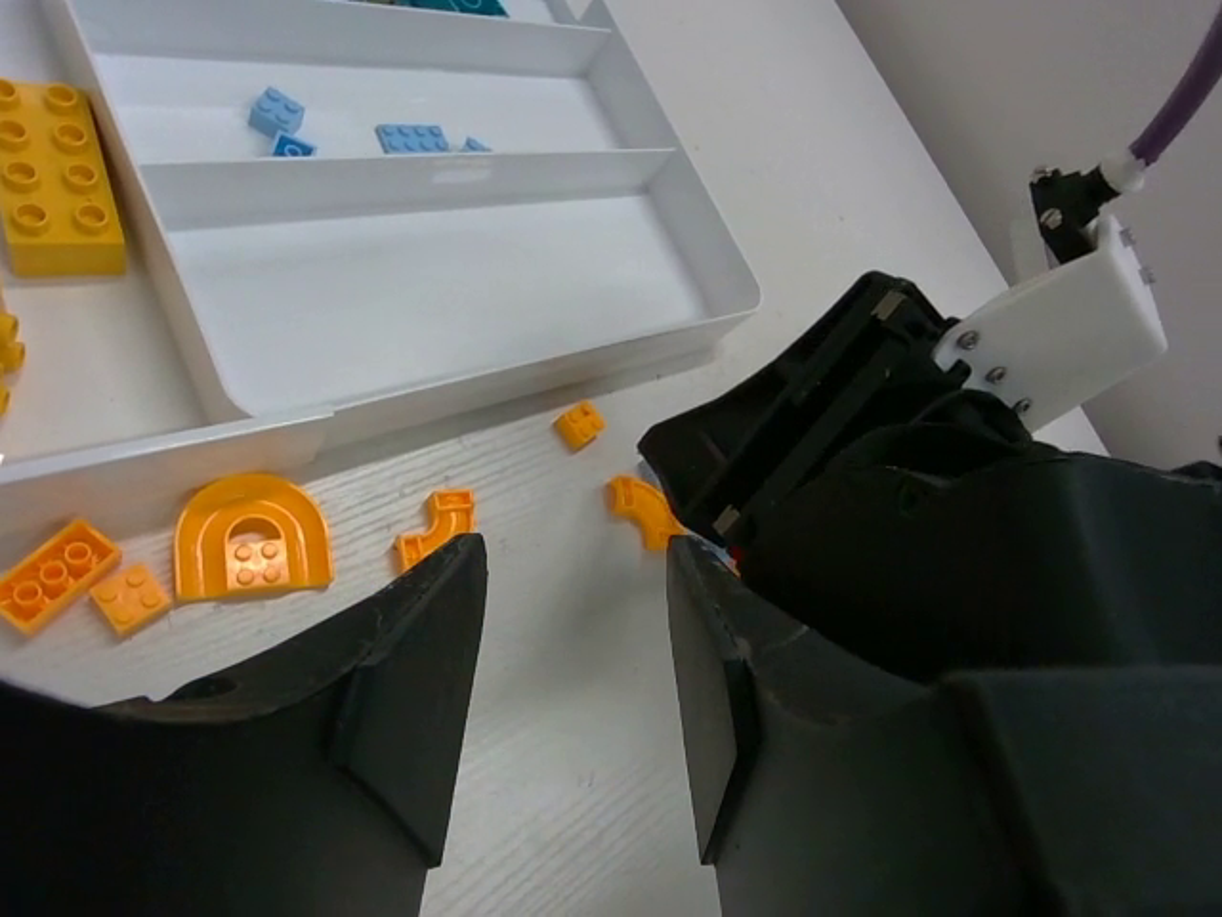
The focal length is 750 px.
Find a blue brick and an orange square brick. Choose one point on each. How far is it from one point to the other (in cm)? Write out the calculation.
Blue brick: at (273, 113), depth ~ 30.4 cm
Orange square brick: at (134, 600), depth ~ 22.3 cm
Offset across the image ~ 18.6 cm
Depth offset = 30.4 - 22.3 = 8.1 cm
Straight-line distance = sqrt(offset across the image**2 + depth offset**2) = sqrt(18.6**2 + 8.1**2) = 20.3 cm
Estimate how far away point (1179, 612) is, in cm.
11.2
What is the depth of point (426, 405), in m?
0.28
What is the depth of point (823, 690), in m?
0.07
